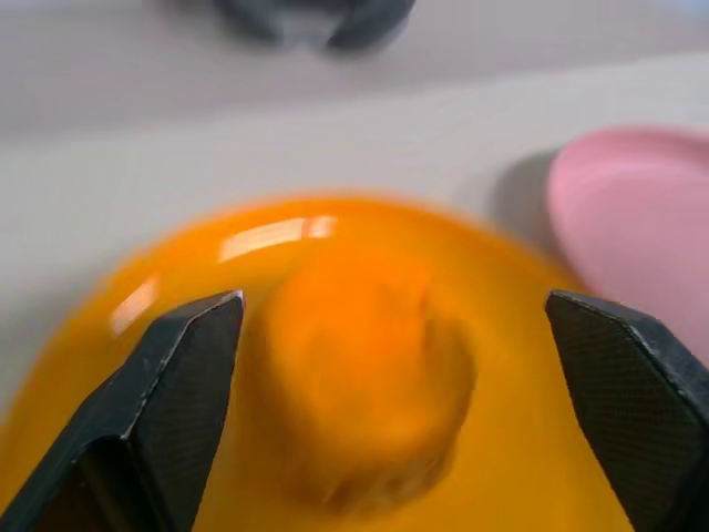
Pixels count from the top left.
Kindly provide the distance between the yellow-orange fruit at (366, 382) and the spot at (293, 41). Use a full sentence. The direct distance between the yellow-orange fruit at (366, 382) and the spot at (293, 41) works out to 30.5 cm.
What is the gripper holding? Nothing; its fingers are open
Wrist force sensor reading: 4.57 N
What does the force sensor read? 4.57 N
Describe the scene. A blurry, rounded orange item sits on a shiny orange plate between two dark gripper fingers. A pink plate or dish is partly visible on the right, and a dark object is at the top edge. Everything rests on a pale surface.
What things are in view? Orange plate, rounded orange item, pink dish, dark object, gripper fingers
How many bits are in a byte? Eight
